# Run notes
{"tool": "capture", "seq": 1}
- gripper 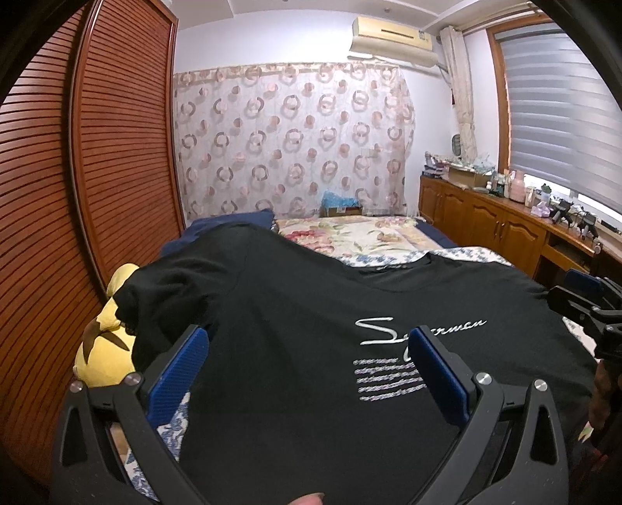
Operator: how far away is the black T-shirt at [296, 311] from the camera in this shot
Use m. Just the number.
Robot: 0.3
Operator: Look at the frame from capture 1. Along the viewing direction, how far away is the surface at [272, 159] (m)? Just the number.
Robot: 1.9
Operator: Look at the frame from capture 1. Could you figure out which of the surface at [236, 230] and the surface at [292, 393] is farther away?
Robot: surface at [236, 230]
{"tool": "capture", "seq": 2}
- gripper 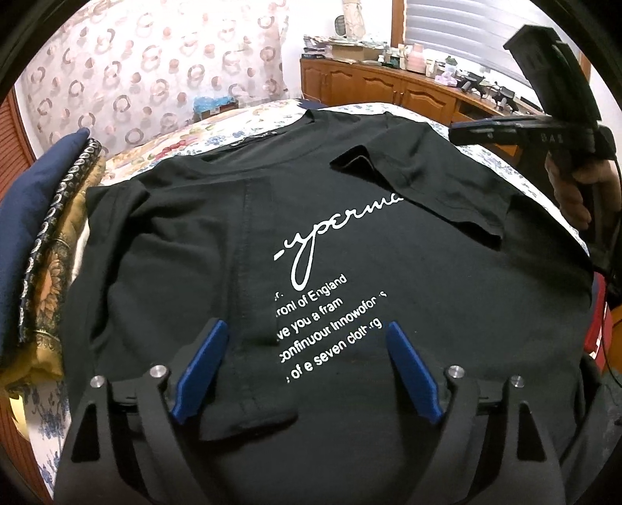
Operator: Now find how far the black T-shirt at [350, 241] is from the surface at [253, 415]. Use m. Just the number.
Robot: 0.1
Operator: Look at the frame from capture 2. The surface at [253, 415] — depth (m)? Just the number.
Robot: 0.1
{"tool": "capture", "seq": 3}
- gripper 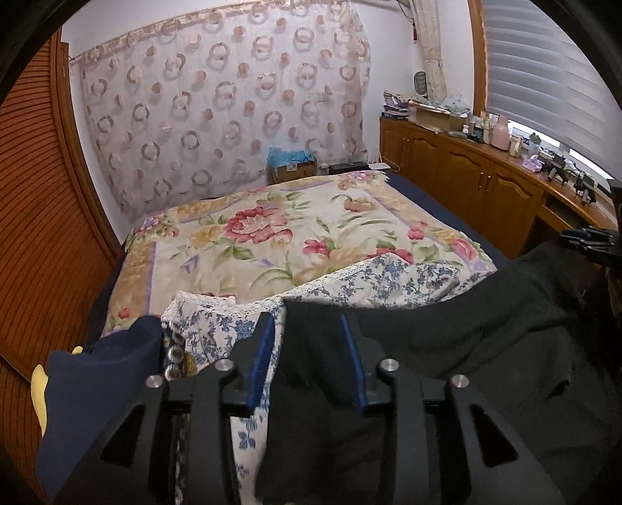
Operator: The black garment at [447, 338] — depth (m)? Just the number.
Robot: 0.2
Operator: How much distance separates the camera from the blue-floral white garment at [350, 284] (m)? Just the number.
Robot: 0.6
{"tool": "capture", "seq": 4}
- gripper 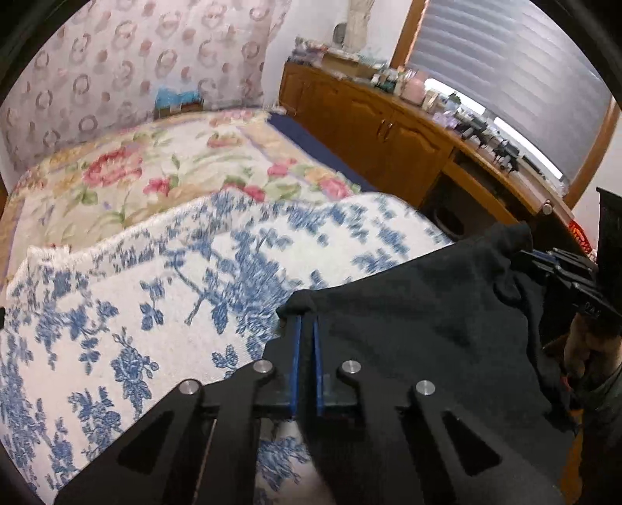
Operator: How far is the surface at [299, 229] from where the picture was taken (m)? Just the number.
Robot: 0.2
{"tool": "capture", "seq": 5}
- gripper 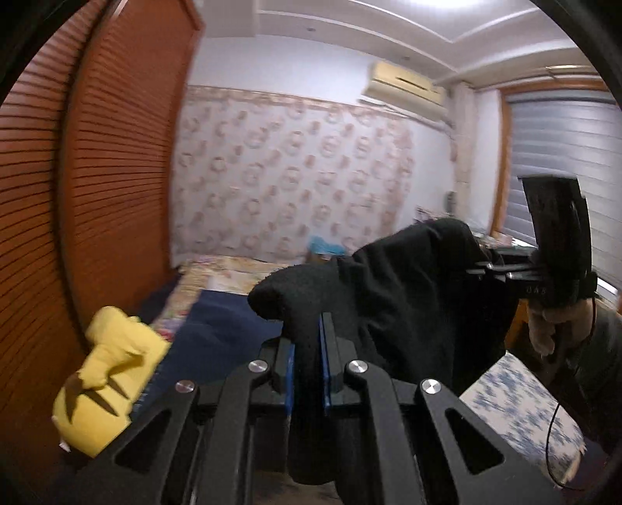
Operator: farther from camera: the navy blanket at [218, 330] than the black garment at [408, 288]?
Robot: yes
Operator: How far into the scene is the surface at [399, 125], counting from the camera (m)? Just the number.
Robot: 1.9
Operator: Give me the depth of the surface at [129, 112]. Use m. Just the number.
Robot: 0.5
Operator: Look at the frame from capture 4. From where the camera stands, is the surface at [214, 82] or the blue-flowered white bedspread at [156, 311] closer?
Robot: blue-flowered white bedspread at [156, 311]
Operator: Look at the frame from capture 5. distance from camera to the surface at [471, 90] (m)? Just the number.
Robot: 1.5
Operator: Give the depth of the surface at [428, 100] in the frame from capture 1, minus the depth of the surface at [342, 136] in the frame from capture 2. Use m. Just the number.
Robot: 1.5
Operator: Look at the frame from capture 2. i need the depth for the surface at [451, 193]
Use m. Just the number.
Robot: 0.2
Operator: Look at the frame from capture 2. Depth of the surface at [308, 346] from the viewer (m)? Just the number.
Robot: 0.1
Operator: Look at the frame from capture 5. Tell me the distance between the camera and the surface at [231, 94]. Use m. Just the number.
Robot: 1.6
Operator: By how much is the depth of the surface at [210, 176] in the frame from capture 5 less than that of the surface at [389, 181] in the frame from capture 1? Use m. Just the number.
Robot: 0.3
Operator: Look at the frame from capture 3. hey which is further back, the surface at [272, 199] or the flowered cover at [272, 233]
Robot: surface at [272, 199]
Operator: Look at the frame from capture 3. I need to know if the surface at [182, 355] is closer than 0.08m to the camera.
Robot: no
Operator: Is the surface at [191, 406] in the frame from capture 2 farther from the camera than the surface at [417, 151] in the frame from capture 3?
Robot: no
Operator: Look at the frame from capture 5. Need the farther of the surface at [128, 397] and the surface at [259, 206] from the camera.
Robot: surface at [259, 206]
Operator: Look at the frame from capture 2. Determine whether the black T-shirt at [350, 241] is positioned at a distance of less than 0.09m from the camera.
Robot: no
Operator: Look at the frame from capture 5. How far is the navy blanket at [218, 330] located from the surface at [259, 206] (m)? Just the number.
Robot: 1.8
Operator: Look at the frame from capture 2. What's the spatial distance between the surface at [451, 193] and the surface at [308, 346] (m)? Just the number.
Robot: 0.2
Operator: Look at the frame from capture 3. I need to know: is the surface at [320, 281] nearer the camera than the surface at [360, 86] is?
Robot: yes
